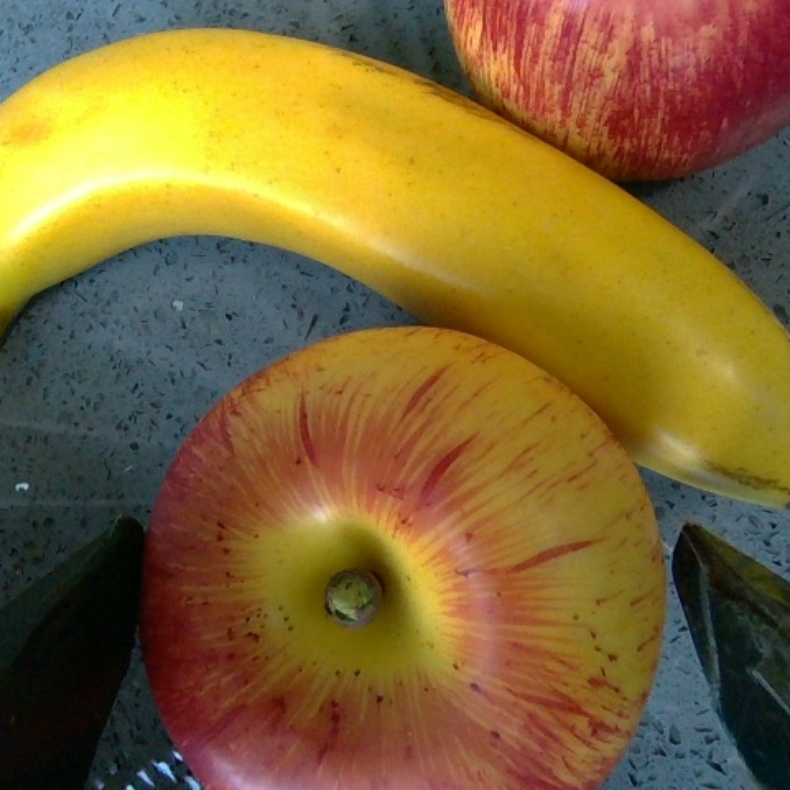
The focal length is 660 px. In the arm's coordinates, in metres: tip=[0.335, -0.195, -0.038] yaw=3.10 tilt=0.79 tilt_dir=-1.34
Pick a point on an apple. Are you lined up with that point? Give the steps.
Apple: pixel (404, 575)
Spot straight below the gripper: (402, 543)
Gap right in the picture: about 0.003 m
Gap up in the picture: about -0.004 m
Picture right, in the arm's axes = (cos(yaw), sin(yaw)) = (cos(3.10), sin(3.10)) = (-0.999, 0.042)
Picture up, in the arm's axes = (-sin(yaw), cos(yaw)) = (-0.042, -0.999)
Move = gap right * picture right + gap up * picture up = 0.003 * (-0.999, 0.042) + (-0.004) * (-0.042, -0.999) = (-0.003, 0.004) m
Goal = tip + move = (0.335, -0.195) + (-0.003, 0.004) = (0.332, -0.191) m
Length of the move = sqrt((-0.003)^2 + 0.004^2) = 0.005 m
Lined up (within 0.02 m)? 0.005 < 0.02, so yes
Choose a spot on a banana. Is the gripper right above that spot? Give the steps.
Banana: pixel (320, 152)
Spot straight below the gripper: (402, 543)
Gap right in the picture: about -0.014 m
Gap up in the picture: about 0.065 m
Picture right, in the arm's axes = (cos(yaw), sin(yaw)) = (cos(3.10), sin(3.10)) = (-0.999, 0.042)
Picture up, in the arm's axes = (-sin(yaw), cos(yaw)) = (-0.042, -0.999)
Move = gap right * picture right + gap up * picture up = -0.014 * (-0.999, 0.042) + 0.065 * (-0.042, -0.999) = (0.011, -0.066) m
Goal = tip + move = (0.335, -0.195) + (0.011, -0.066) = (0.346, -0.261) m
Length of the move = sqrt(0.011^2 + (-0.066)^2) = 0.067 m
Lined up (within 0.02 m)? 0.067 >= 0.02, so no
